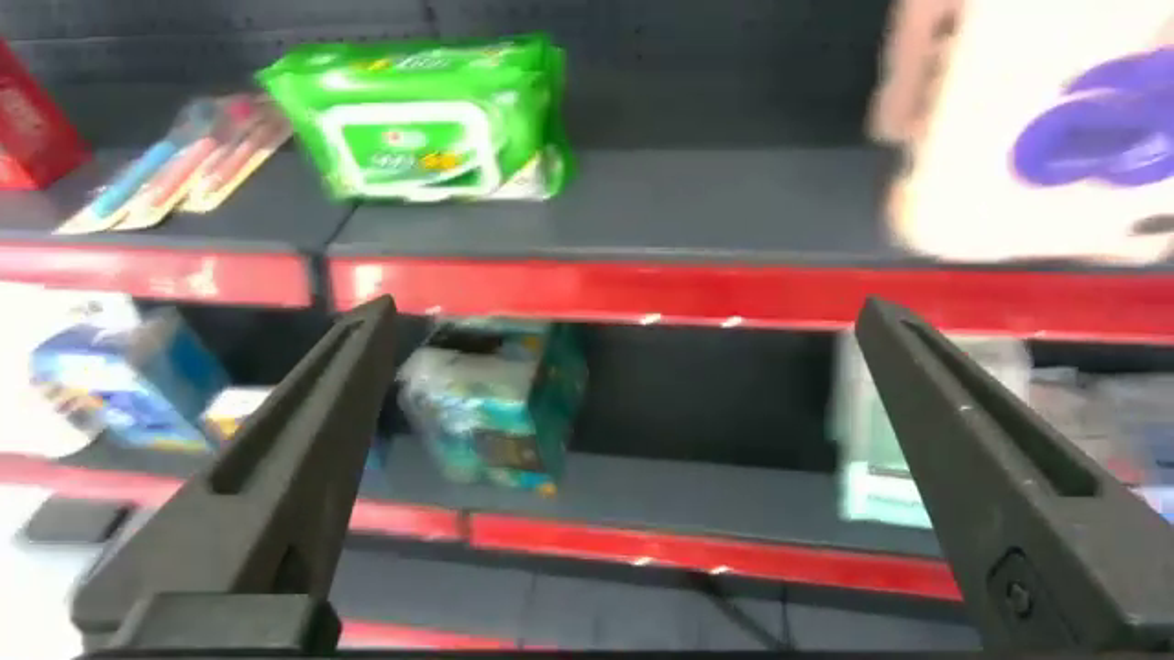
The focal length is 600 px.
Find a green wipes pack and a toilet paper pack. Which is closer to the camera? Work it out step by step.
Green wipes pack: pixel (413, 114), depth ≈ 39.6 cm
Toilet paper pack: pixel (1046, 129), depth ≈ 29.7 cm
Comparison: 29.7 < 39.6
Answer: toilet paper pack
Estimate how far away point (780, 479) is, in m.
0.704
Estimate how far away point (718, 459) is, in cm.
72.5
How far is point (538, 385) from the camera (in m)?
0.614
